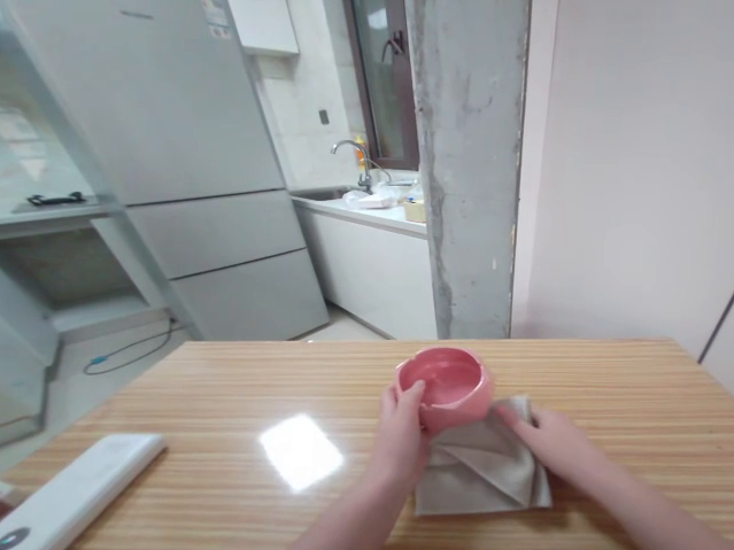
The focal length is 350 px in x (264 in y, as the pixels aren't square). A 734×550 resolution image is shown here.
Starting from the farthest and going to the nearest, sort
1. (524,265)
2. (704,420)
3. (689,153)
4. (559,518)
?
(524,265)
(689,153)
(704,420)
(559,518)

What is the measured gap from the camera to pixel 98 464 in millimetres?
439

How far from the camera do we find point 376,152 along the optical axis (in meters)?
2.106

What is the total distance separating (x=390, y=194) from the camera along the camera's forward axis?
1389 millimetres

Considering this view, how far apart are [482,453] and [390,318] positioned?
1.240 meters

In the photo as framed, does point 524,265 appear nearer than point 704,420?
No

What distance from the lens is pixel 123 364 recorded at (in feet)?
7.019

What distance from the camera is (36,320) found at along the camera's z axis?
2.117 metres

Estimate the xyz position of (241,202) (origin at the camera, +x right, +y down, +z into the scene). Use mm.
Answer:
(-452, -359, 1529)

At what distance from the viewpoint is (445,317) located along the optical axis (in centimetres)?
99.5

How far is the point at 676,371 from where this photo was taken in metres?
0.430

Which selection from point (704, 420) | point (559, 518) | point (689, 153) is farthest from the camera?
point (689, 153)

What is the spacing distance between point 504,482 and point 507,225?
533mm

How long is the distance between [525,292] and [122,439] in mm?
719

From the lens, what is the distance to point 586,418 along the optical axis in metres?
0.377

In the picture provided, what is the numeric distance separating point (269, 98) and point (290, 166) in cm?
50.2

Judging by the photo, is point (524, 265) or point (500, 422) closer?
point (500, 422)

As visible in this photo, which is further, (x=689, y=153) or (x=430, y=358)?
(x=689, y=153)

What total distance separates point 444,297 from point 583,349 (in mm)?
467

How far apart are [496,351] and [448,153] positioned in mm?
511

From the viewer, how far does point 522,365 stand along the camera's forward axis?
19.47 inches

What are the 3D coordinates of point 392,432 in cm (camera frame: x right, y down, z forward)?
(2.3, 18.4, 30.8)

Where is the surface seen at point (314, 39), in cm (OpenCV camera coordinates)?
(-22.9, -154.9, 195.6)
